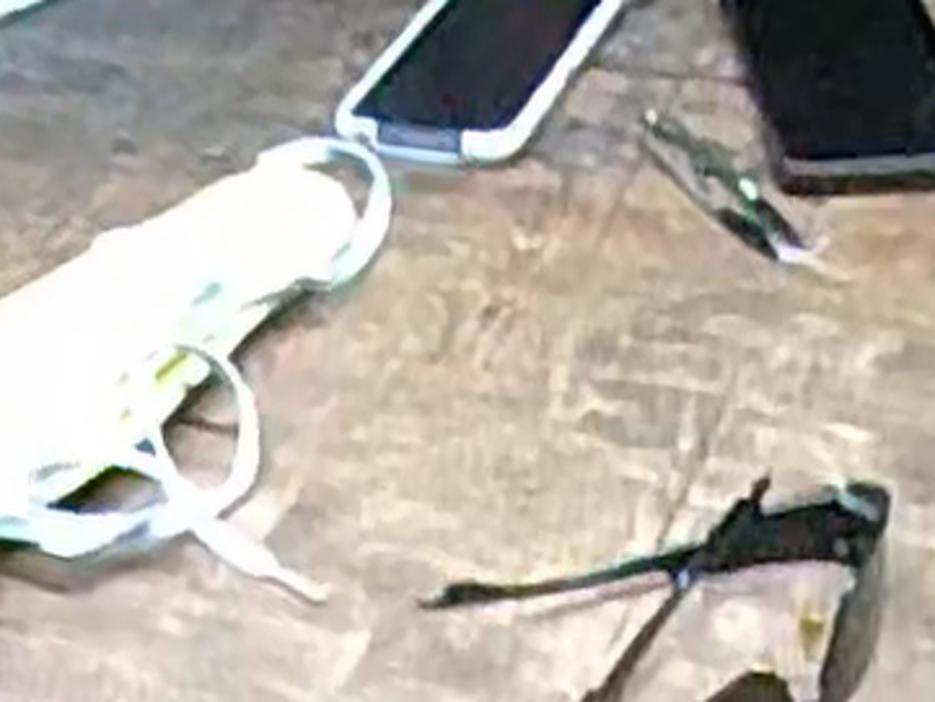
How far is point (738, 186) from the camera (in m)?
0.699
